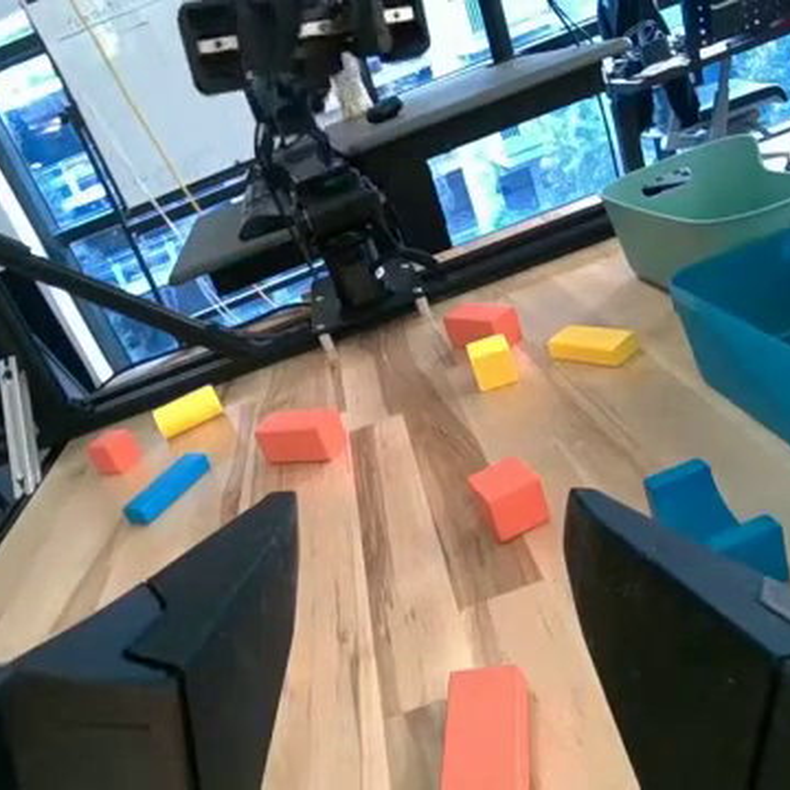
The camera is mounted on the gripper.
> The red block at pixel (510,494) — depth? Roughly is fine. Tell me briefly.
Looks like 370 millimetres.
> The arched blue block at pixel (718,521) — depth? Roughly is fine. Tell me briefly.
Looks like 322 millimetres.
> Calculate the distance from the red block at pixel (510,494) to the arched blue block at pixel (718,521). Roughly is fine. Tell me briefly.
Straight line: 98 millimetres.
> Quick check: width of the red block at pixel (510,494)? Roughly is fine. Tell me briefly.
Just about 35 millimetres.
